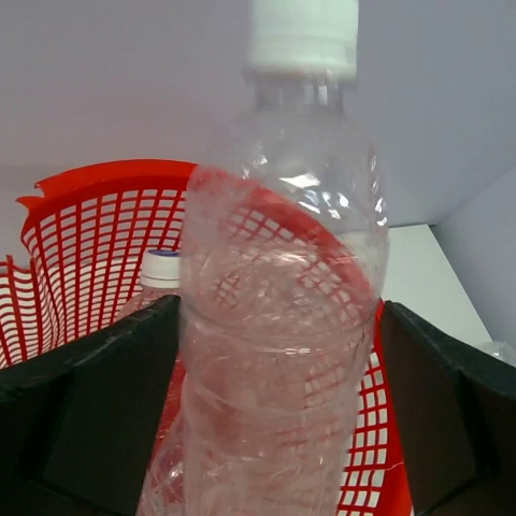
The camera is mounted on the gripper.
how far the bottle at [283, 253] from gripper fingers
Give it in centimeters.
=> approximately 2.0 centimeters
